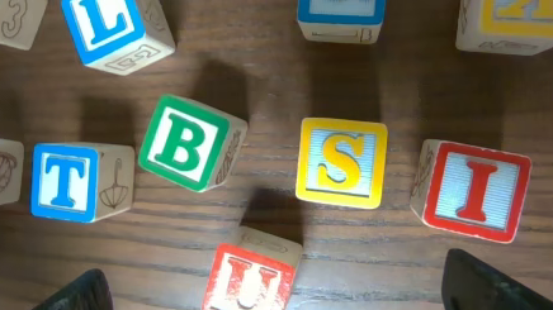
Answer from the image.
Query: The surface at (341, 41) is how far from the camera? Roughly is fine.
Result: about 7 in
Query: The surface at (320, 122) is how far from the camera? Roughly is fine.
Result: about 6 in
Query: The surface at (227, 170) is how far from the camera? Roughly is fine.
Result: about 7 in
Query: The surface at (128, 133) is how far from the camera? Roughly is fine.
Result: about 8 in
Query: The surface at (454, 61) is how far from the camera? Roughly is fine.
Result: about 7 in
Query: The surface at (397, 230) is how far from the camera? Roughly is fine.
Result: about 7 in
